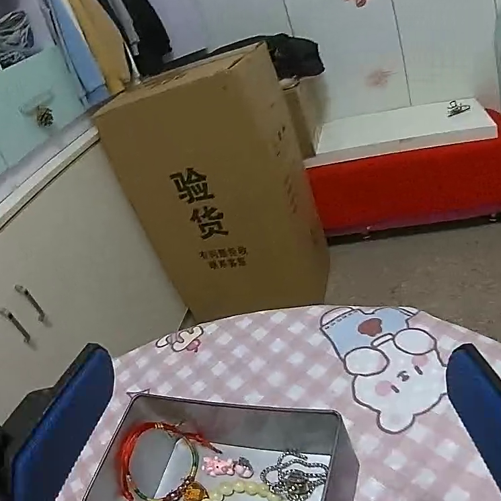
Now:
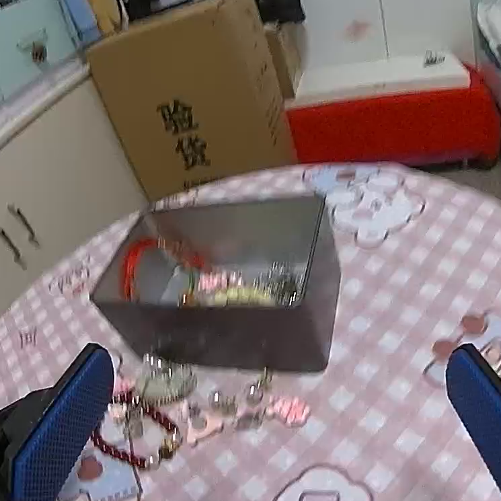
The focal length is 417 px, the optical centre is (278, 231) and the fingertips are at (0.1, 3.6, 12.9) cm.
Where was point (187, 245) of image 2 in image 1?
[189, 424]
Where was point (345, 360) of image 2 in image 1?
out of view
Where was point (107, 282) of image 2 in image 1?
[102, 481]
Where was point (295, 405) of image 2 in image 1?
out of view
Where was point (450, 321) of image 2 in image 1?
out of view
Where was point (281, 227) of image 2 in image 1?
[294, 425]
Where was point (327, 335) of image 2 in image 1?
out of view
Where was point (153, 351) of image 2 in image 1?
out of view
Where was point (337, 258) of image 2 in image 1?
[354, 453]
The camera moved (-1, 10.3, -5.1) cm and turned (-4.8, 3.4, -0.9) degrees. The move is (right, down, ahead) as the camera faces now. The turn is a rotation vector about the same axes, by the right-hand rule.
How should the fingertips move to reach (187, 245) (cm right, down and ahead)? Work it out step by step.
Match in image 1: (189, 424)
Lens distortion: too large to triangulate
Depth by eye ≈ 32.2 cm
Right of the camera ≈ -7.2 cm
Down from the camera ≈ 1.1 cm
From the fingertips = (right, down, depth) - fingertips = (-7.2, 1.1, 32.2) - (0.1, 3.6, 12.9) = (-7.3, -2.5, 19.3) cm
Would closing now pinch that exact spot? no
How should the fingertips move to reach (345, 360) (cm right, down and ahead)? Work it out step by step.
Match in image 1: out of view, so can't triangulate
Depth by eye ≈ 24.2 cm
Right of the camera ≈ 4.1 cm
Down from the camera ≈ 7.8 cm
From the fingertips = (right, down, depth) - fingertips = (4.1, 7.8, 24.2) - (0.1, 3.6, 12.9) = (4.0, 4.2, 11.3) cm
Would closing now pinch that exact spot? no
